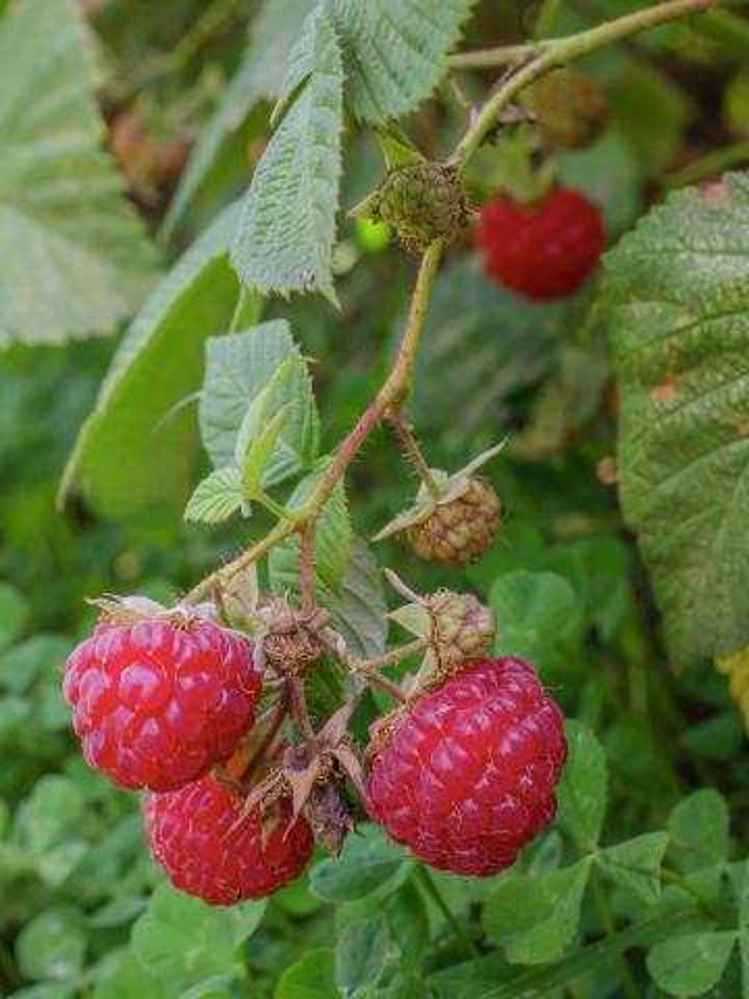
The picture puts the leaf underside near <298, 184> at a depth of 26 centimetres.
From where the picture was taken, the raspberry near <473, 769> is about 24 centimetres away.
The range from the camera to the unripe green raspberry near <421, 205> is 26 centimetres.
